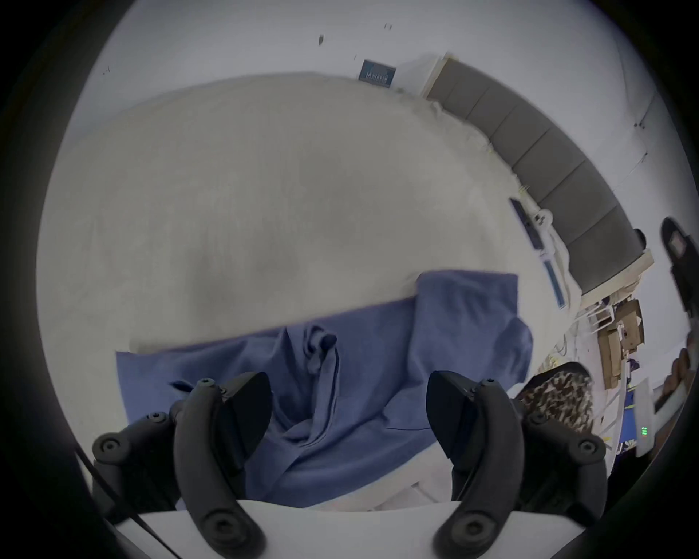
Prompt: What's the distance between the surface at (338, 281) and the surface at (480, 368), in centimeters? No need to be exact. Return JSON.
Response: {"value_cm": 22}

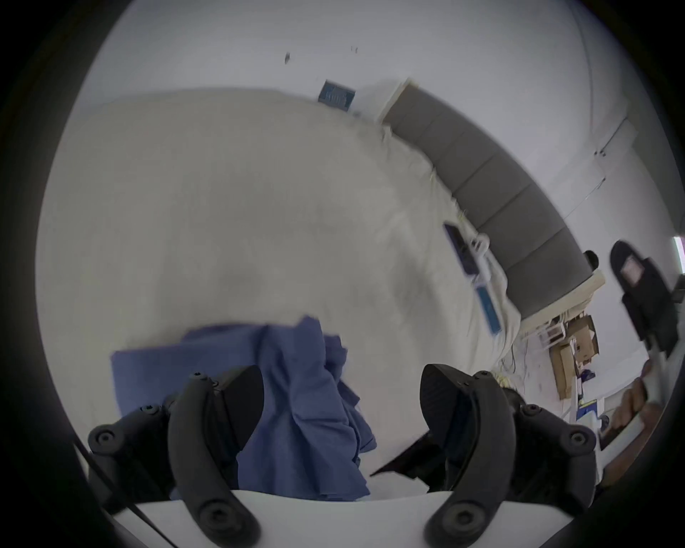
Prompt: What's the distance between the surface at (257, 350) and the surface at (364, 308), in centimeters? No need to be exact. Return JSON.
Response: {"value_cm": 15}

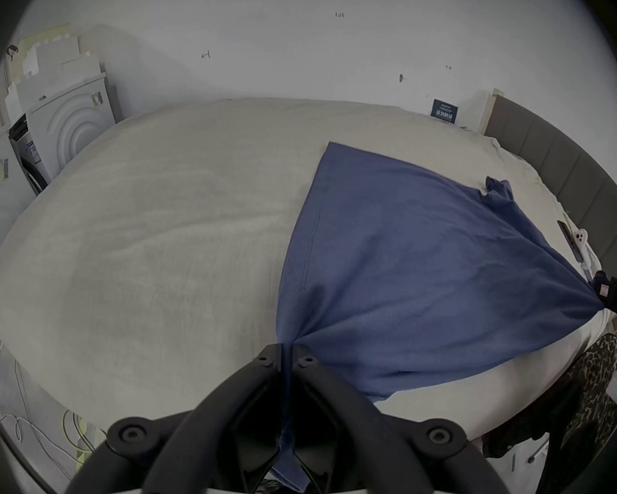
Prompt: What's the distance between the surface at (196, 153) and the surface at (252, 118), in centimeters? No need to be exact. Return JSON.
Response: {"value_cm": 26}

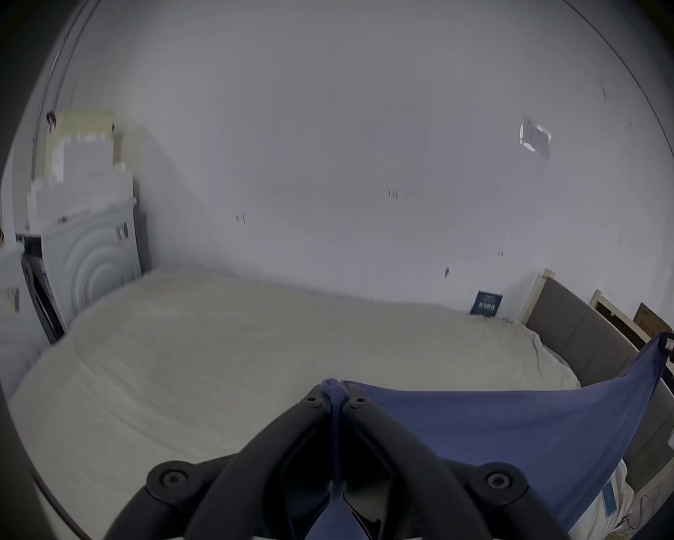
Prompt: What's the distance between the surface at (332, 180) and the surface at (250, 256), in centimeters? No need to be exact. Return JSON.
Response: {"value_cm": 51}

